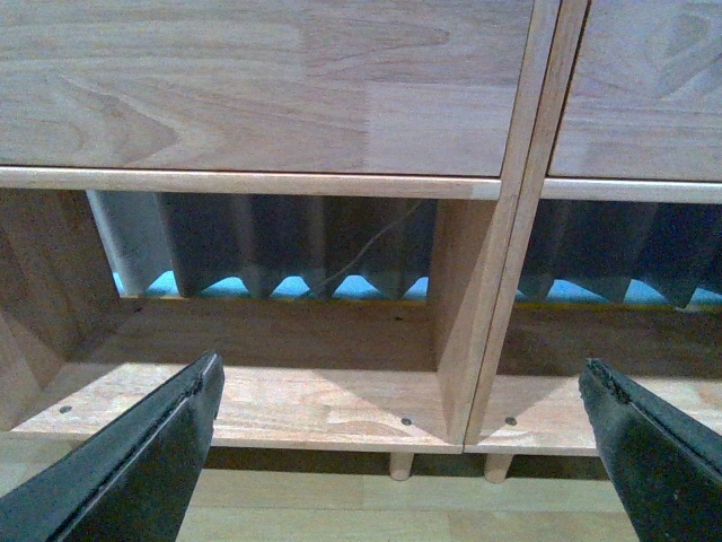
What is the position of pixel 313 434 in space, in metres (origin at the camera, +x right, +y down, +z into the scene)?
(-0.062, 0.204, 0.582)

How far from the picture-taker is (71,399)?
2.034 ft

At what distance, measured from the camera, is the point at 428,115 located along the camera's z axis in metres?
0.356

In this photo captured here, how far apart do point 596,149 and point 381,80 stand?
0.604ft

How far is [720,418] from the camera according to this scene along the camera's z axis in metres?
0.611

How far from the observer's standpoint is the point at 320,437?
0.579 metres

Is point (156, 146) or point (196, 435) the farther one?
point (156, 146)

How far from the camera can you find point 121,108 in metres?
0.360

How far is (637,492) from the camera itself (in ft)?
0.274

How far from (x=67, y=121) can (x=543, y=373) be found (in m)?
0.650

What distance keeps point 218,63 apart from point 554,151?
278 millimetres

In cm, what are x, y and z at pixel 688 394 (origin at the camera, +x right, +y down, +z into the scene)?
(48.1, 17.3, 65.4)

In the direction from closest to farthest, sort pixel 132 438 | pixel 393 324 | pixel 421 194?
1. pixel 132 438
2. pixel 421 194
3. pixel 393 324

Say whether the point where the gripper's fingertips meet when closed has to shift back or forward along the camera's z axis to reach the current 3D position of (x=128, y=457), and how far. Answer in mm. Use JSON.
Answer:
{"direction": "back", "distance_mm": 33}

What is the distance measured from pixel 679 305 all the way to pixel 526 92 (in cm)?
74.4

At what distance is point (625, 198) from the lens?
390mm

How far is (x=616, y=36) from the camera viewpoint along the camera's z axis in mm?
324

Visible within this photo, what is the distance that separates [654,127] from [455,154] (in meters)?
0.160

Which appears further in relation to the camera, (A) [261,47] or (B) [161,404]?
(A) [261,47]

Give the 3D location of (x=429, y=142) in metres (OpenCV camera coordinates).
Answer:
(0.056, -0.109, 0.366)

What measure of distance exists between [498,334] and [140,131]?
388mm

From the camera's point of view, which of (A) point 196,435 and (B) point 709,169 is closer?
(A) point 196,435

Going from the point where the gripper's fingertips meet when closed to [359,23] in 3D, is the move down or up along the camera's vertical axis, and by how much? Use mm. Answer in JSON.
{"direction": "up", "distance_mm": 203}

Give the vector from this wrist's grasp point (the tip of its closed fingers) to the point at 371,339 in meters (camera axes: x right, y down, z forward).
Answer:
(0.010, 0.083, 0.650)

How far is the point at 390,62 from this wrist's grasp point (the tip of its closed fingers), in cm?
29.6

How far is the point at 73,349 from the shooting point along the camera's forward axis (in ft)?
2.314

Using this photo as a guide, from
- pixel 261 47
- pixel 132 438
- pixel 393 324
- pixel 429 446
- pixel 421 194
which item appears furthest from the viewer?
pixel 393 324
